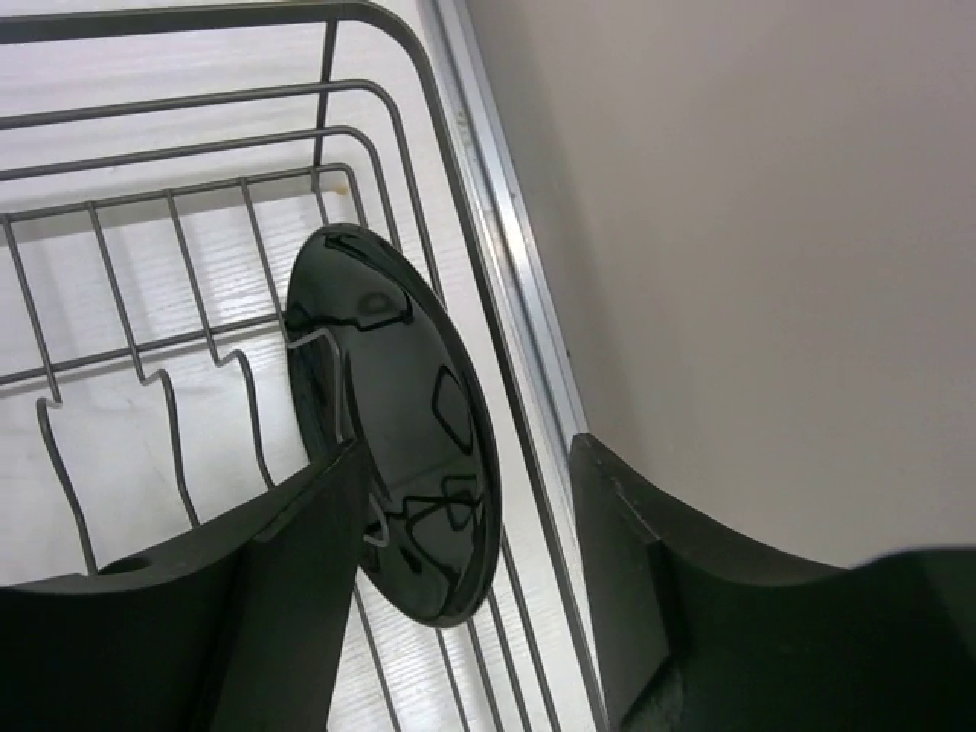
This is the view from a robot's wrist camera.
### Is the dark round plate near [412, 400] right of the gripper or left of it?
Going by the photo, left.

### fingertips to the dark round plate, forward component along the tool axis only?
The dark round plate is 0.031 m ahead.

